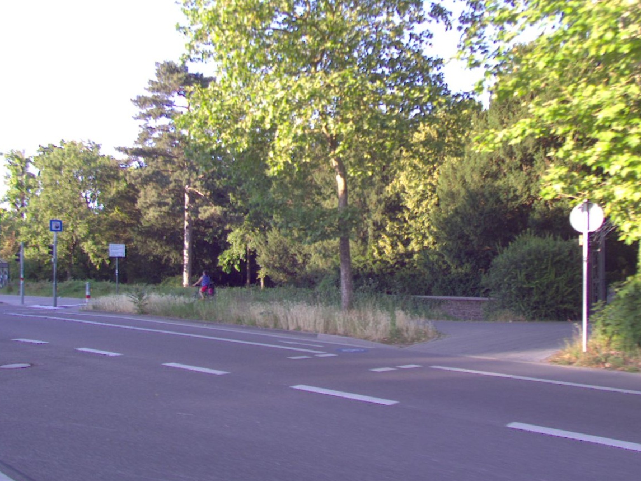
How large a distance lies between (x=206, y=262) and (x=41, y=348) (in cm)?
6384

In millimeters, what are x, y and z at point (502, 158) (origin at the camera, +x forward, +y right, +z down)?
(29287, 9443, -4121)

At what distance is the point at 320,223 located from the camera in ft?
52.6

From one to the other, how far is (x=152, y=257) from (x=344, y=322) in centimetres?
6214

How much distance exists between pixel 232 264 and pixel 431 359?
56949 mm

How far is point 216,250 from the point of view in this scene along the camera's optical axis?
75916 millimetres

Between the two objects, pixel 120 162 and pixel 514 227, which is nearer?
pixel 514 227

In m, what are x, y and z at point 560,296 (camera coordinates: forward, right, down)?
(21.57, 9.25, 2.10)

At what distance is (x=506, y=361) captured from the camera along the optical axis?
1108 cm

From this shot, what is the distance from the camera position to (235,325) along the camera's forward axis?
17.0 m

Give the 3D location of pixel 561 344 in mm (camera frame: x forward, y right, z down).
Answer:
(13191, 5706, 2403)

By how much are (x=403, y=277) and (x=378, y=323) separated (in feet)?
70.2

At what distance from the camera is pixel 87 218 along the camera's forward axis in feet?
217

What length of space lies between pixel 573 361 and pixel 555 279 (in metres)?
11.7

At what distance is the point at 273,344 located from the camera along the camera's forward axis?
1327 cm

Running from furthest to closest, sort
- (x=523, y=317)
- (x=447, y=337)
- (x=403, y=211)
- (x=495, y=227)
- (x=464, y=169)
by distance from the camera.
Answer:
(x=403, y=211) → (x=464, y=169) → (x=495, y=227) → (x=523, y=317) → (x=447, y=337)

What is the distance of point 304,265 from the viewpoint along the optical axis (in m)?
49.6

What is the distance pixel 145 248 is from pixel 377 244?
4413 centimetres

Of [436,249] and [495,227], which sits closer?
[495,227]

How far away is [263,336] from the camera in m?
15.1

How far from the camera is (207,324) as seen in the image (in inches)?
691

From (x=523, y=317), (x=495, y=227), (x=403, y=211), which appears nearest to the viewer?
(x=523, y=317)

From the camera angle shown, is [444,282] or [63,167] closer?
[444,282]
